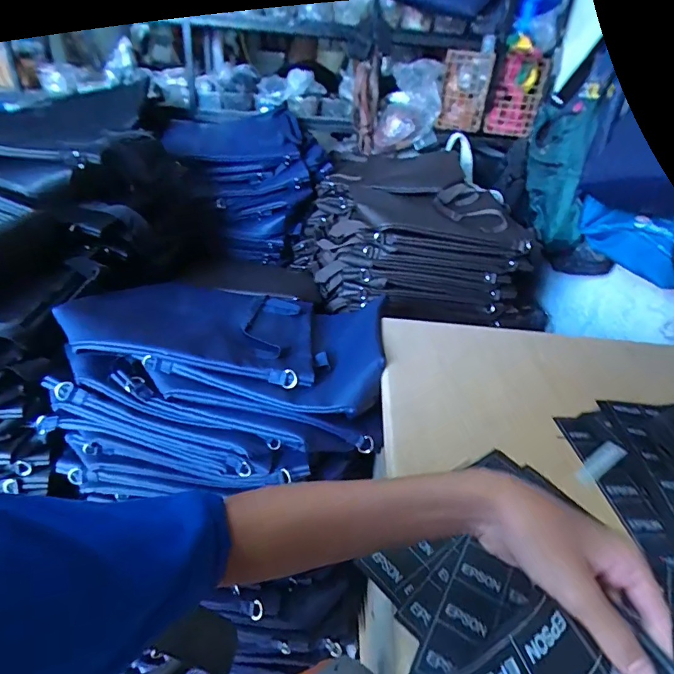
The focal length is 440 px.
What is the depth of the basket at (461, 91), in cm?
137.8
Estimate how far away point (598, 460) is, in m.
0.491
